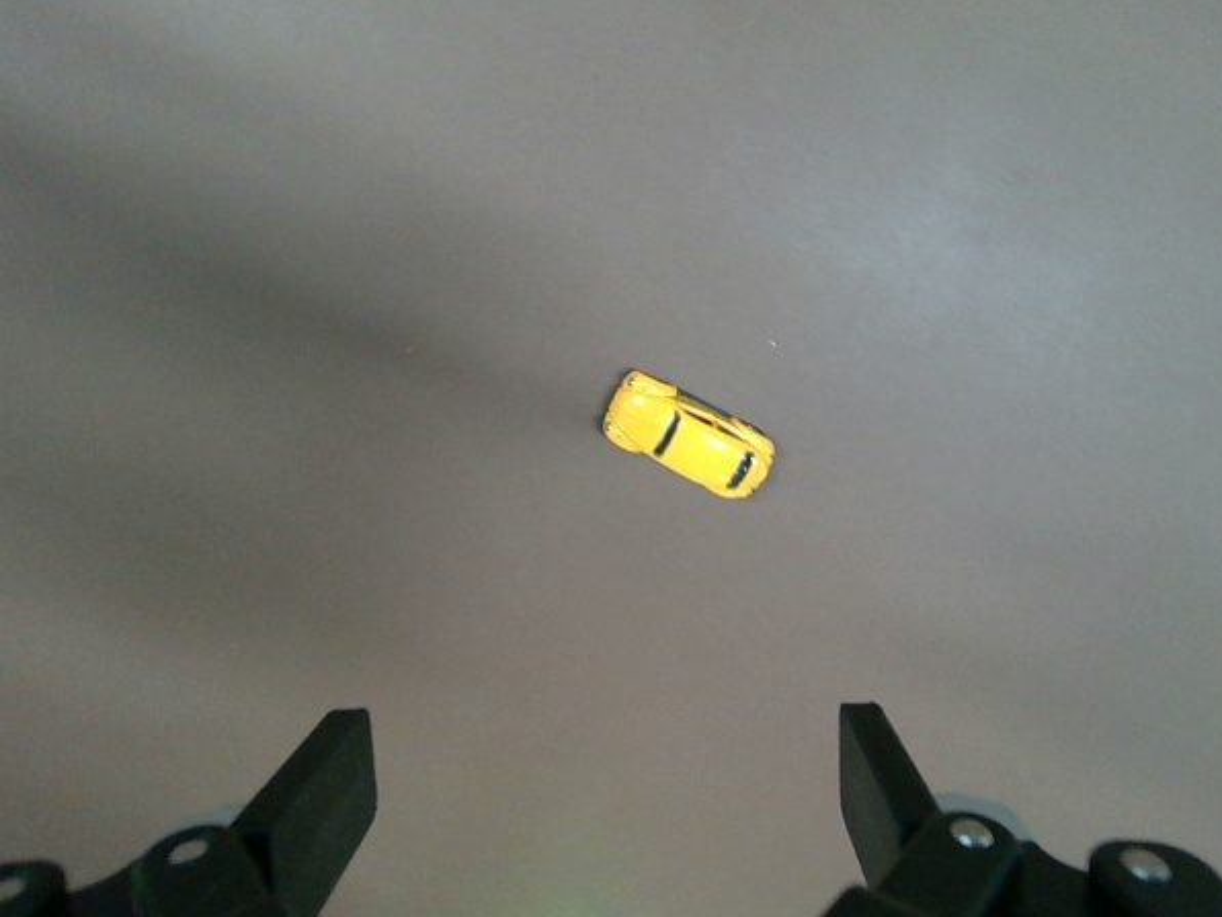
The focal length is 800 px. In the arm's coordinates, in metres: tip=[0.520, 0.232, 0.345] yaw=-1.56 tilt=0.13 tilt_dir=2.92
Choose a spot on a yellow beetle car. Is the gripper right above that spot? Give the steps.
Yellow beetle car: at (653, 419)
Where the gripper would land: (651, 407)
Gap right in the picture ≈ 0.001 m
Gap up in the picture ≈ -0.007 m
Picture right, in the arm's axes = (cos(yaw), sin(yaw)) = (cos(-1.56), sin(-1.56)) = (0.011, -1.000)
Picture up, in the arm's axes = (-sin(yaw), cos(yaw)) = (1.000, 0.011)
Move = gap right × picture right + gap up × picture up = 0.001 × (0.011, -1.000) + (-0.007) × (1.000, 0.011) = (-0.007, -0.001) m
Target = tip + move = (0.520, 0.232) + (-0.007, -0.001) = (0.513, 0.231) m
Distance to move = √((-0.007)² + (-0.001)²) = 0.007 m
Lined up (within 0.02 m)? 0.007 < 0.02, so yes
